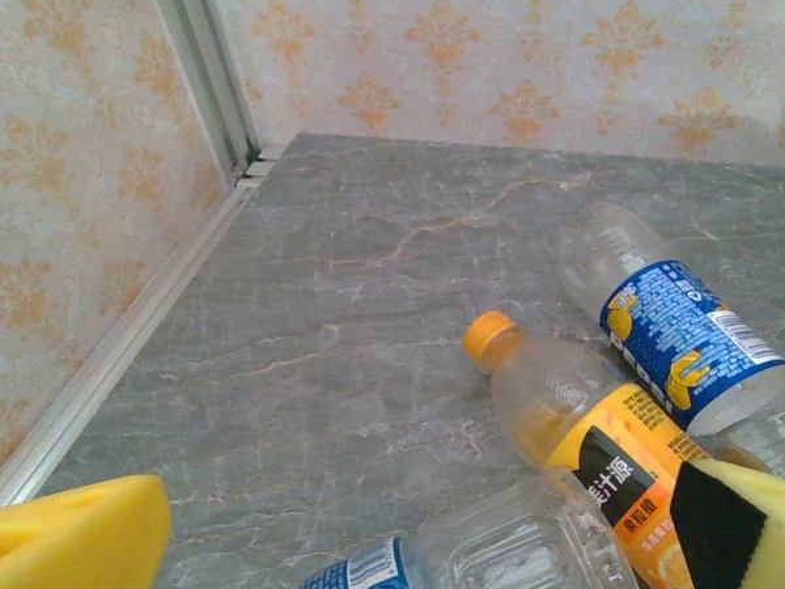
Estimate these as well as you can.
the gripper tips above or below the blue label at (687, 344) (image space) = below
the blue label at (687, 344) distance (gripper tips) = 21 centimetres
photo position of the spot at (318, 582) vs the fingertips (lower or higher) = lower
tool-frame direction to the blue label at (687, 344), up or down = down
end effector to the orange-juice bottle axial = 11 centimetres
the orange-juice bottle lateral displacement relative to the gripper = 7 centimetres to the right
